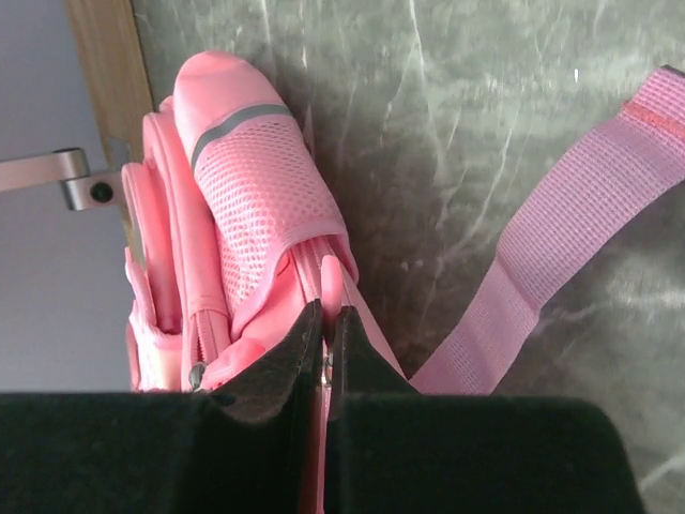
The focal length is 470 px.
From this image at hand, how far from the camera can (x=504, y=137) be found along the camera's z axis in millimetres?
161

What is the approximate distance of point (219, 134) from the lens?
0.707 feet

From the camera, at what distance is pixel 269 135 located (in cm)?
20.7

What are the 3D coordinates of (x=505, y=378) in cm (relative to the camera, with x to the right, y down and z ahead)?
(6.9, 5.1, 19.4)

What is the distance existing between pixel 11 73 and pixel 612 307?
70.8 centimetres

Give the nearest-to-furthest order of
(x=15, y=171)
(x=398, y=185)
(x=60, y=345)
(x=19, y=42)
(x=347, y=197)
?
(x=398, y=185), (x=347, y=197), (x=15, y=171), (x=19, y=42), (x=60, y=345)

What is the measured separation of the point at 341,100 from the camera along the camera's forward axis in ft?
0.736

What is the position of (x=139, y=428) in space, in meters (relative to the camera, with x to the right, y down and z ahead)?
(-0.014, 0.012, 0.032)

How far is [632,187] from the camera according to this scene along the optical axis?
0.409 feet

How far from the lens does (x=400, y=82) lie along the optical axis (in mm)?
192

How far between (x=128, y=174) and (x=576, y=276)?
0.260m

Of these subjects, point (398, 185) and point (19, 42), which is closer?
point (398, 185)

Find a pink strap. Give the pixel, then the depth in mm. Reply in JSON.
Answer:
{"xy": [574, 213], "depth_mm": 136}

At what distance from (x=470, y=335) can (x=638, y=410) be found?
60 mm

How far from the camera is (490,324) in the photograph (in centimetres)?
16.5

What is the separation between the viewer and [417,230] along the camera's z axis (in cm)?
21.0

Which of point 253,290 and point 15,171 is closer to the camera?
point 253,290

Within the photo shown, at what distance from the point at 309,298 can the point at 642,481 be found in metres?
0.134

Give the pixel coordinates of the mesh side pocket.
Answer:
(263, 203)
